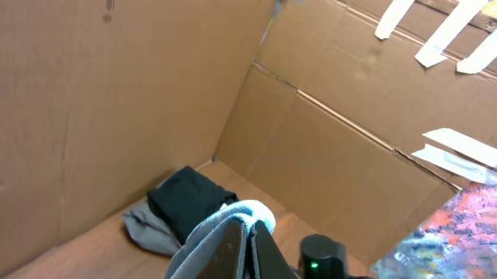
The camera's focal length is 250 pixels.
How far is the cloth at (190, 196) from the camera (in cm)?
73.8
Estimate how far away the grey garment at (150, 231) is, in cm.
66.4
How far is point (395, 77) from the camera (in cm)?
75.3
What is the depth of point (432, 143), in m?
0.75
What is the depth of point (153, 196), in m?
0.68
